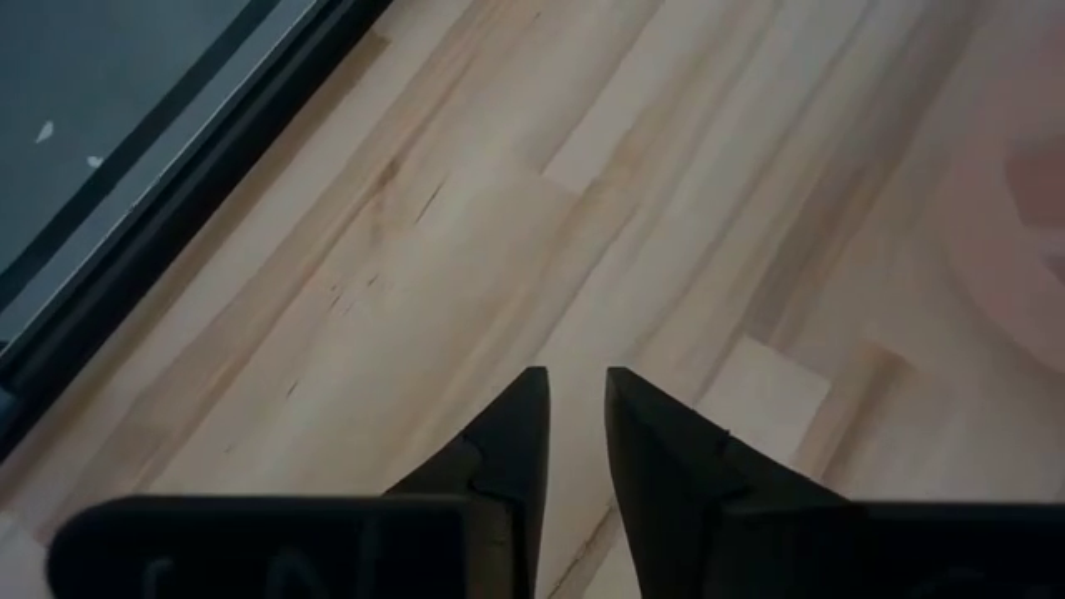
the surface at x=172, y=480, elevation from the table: 0.0 cm
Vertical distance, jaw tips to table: 12.2 cm
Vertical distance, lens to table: 23.3 cm
